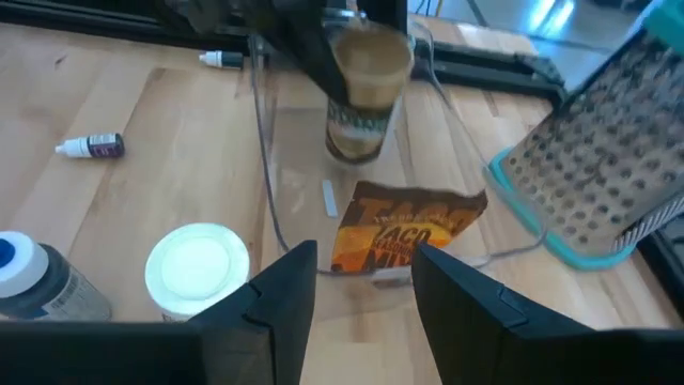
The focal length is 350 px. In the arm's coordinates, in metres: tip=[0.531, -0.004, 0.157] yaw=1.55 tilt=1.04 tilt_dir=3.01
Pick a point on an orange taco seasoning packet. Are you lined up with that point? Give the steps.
Orange taco seasoning packet: at (401, 237)
Spot straight below the gripper: (310, 368)
Gap right in the image ≈ 0.043 m
Gap up in the image ≈ 0.059 m
Image right, in the arm's axes = (cos(yaw), sin(yaw)) = (cos(1.55), sin(1.55)) = (0.021, 1.000)
Image up, in the arm's axes = (-sin(yaw), cos(yaw)) = (-1.000, 0.021)
Move = gap right * image right + gap up * image up = 0.043 * (0.021, 1.000) + 0.059 * (-1.000, 0.021) = (-0.058, 0.044) m
Goal = tip + move = (0.531, -0.004) + (-0.058, 0.044) = (0.473, 0.040) m
Length of the move = sqrt((-0.058)^2 + 0.044^2) = 0.073 m
Lined up (within 0.02 m)? 0.073 >= 0.02, so no
